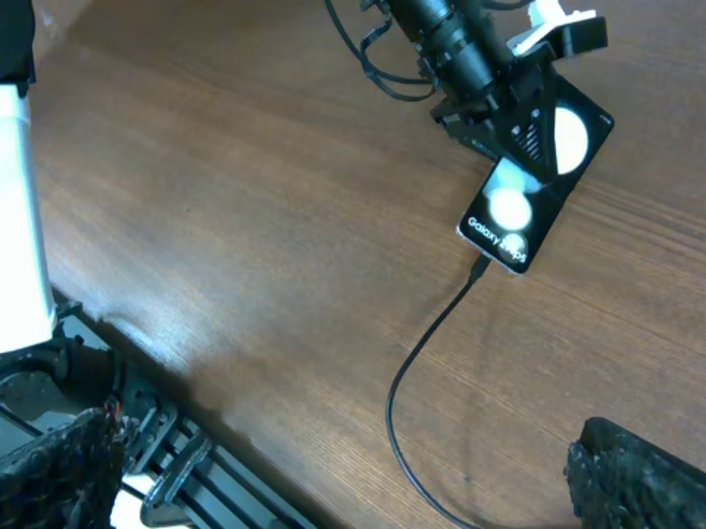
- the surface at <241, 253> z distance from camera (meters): 0.503
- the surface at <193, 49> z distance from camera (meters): 0.678
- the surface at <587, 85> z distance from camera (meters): 0.454
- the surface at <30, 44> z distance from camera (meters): 0.206
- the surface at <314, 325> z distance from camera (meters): 0.444
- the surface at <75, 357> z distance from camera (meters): 0.401
